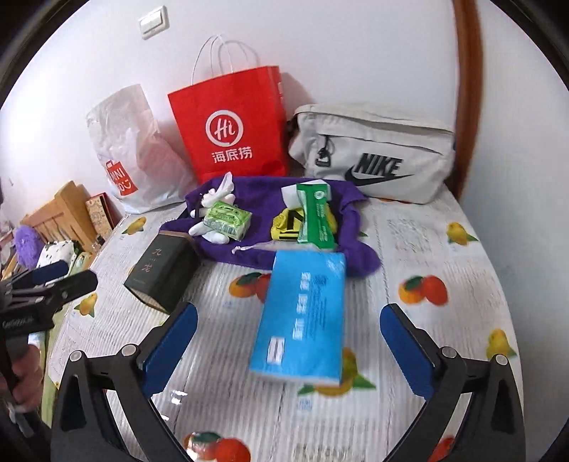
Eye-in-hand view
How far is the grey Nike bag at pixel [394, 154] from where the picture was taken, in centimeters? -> The depth is 35.9 cm.
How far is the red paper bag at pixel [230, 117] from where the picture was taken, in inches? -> 15.2 in or so.
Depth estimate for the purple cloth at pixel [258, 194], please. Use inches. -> Somewhere near 18.6 in.
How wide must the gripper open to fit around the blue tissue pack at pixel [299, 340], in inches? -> It's about 3.3 in across.
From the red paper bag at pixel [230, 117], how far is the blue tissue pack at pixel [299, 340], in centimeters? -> The distance is about 42.0 cm.
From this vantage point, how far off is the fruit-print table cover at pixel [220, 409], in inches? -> It's 7.5 in away.
